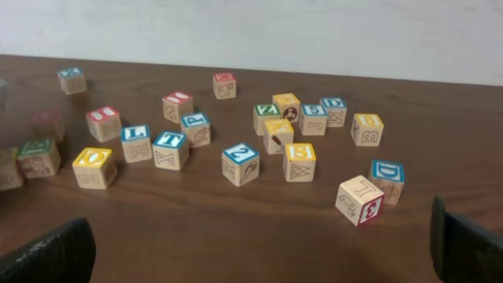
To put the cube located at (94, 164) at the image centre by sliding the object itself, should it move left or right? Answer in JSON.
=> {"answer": "right"}
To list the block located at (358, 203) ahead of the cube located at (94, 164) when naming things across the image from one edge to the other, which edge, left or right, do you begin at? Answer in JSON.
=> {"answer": "right"}
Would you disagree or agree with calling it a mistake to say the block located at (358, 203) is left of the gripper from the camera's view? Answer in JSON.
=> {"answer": "agree"}
